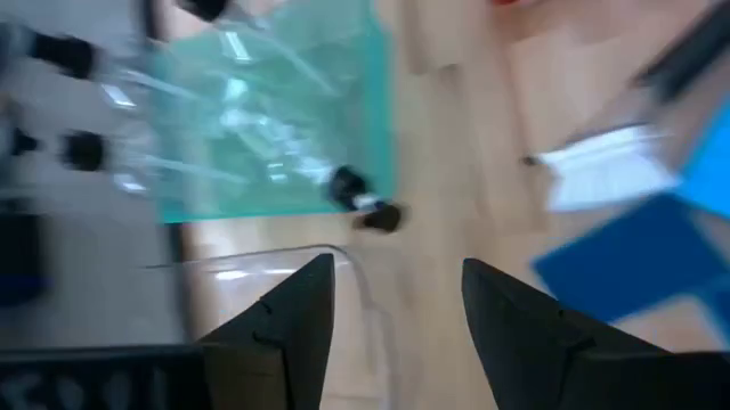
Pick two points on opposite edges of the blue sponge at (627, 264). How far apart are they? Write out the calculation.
Physical size ≈ 6.2 cm
Edge pixels: (606, 224), (650, 305)
Apparent size = √((650 - 606)² + (305 - 224)²) = 92 px
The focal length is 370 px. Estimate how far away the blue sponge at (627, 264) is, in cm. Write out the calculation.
Depth = focal length × physical size / apparent size = 370 × 6.2 / 92 = 24.9 cm
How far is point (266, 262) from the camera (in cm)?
40.4
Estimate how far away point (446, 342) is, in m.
0.324
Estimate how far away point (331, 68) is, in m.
0.370
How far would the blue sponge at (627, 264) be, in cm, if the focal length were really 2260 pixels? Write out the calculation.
Depth = focal length × physical size / apparent size = 2260 × 6.2 / 92 = 152.3 cm
